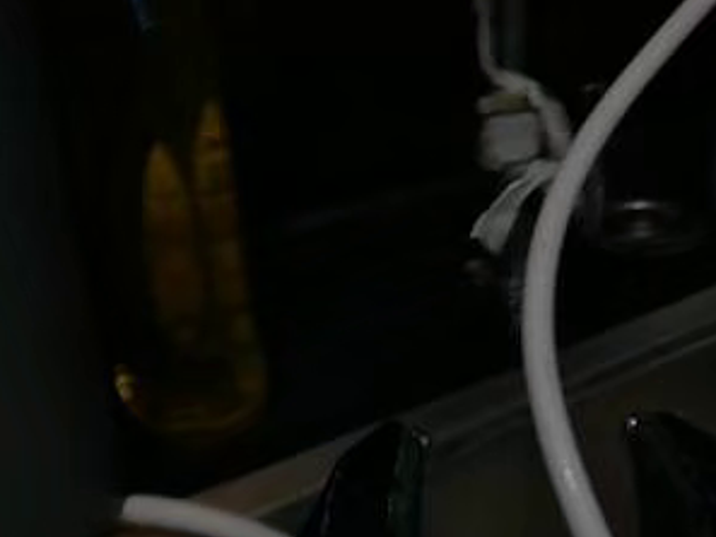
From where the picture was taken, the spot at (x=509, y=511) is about 45.4 centimeters away.
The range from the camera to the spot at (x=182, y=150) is 36.1 centimeters.
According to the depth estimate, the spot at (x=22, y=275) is 30.2 centimeters from the camera.
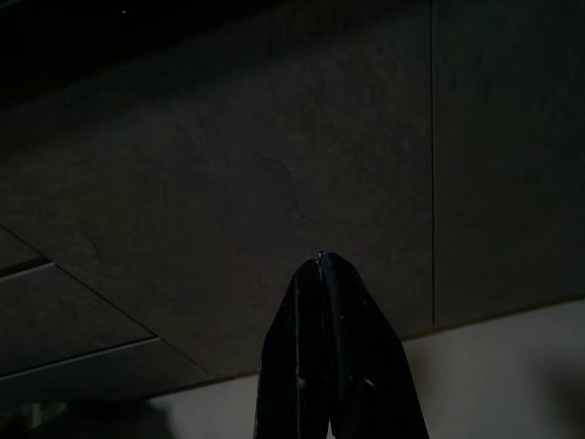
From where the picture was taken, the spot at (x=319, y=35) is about 29.6 centimeters away.
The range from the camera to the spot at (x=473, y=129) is 38.3 centimeters.
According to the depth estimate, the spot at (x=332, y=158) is 38.8 centimeters from the camera.
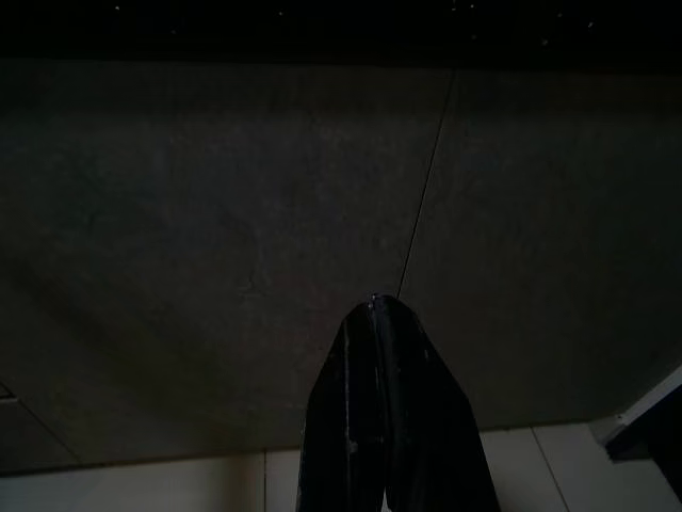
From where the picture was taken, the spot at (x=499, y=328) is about 55.9 centimeters away.
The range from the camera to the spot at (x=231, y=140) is 32.8 centimeters.
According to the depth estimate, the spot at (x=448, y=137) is 35.0 centimeters from the camera.
